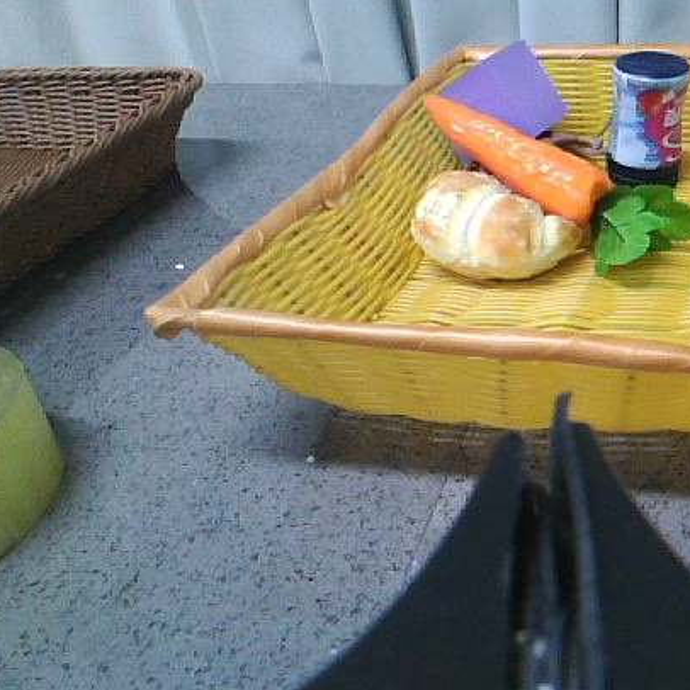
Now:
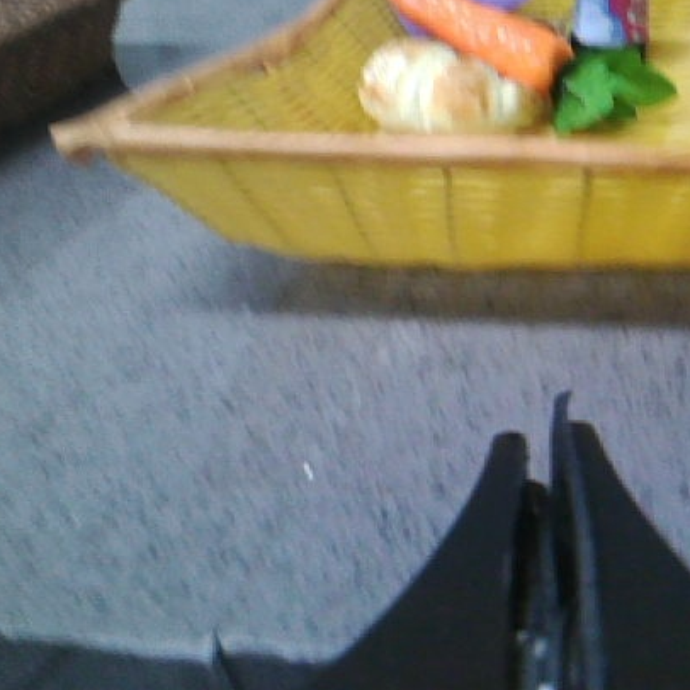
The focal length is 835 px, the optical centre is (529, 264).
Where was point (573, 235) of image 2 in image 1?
[616, 408]
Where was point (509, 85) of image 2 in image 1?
[551, 223]
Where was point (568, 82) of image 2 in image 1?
[606, 213]
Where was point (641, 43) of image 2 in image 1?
[675, 163]
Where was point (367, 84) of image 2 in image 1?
[419, 218]
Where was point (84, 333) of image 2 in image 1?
[162, 481]
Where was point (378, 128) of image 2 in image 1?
[428, 259]
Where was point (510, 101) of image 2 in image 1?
[552, 237]
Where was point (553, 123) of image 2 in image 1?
[592, 252]
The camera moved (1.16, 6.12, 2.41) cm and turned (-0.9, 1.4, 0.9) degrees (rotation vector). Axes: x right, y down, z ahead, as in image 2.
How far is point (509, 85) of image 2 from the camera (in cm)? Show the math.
Match in image 1: (551, 223)
Lens distortion: small
Corrected for the turn = (551, 223) rotated by (0.9, -1.4, -0.9) degrees = (530, 210)
Shift in y = 210 - 85 = 125 px
Pixels from centre = 210 - 264 = -54 px
Depth = (focal length × move down - pixels from centre × move ahead) / shift = (835 × 6.12 - (-54) × 2.41) / 125 = (5110.2 - (-130.14)) / 125 = 5240.34 / 125 = 41.9 cm
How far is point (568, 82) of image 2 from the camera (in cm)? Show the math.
Match in image 1: (606, 213)
Lens distortion: small
Corrected for the turn = (606, 213) rotated by (0.9, -1.4, -0.9) degrees = (585, 199)
Shift in y = 199 - 82 = 117 px
Pixels from centre = 199 - 264 = -65 px
Depth = (focal length × move down - pixels from centre × move ahead) / shift = (835 × 6.12 - (-65) × 2.41) / 117 = (5110.2 - (-156.65)) / 117 = 5266.85 / 117 = 45.0 cm
